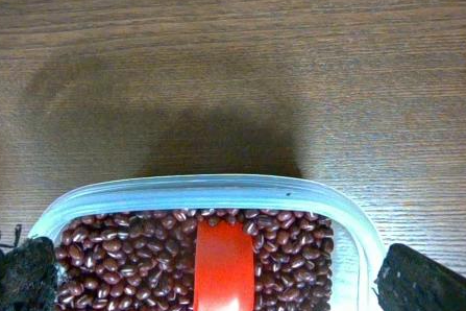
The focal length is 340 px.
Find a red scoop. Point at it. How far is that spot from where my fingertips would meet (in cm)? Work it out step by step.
Where the fingertips would meet: at (222, 257), depth ≈ 9.5 cm
Red scoop: at (224, 250), depth ≈ 16.3 cm
Ahead = object depth − fingertip depth = 16.3 − 9.5 = 6.8 cm
Right of the fingertips ≈ 0.1 cm
Down from the fingertips ≈ 2.2 cm
Total distance = √(ahead² + right² + down²) = √(6.8² + 0.1² + 2.2²) = 7.1 cm
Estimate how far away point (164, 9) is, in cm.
19.7
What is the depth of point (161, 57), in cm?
20.2
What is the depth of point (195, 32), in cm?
19.8
